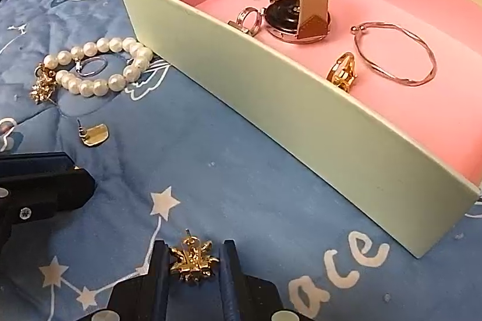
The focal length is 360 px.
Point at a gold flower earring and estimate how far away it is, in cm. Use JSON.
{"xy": [192, 260], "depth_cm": 12.1}
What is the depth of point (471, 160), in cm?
13.0
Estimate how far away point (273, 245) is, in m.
0.127
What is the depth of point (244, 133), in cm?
16.1
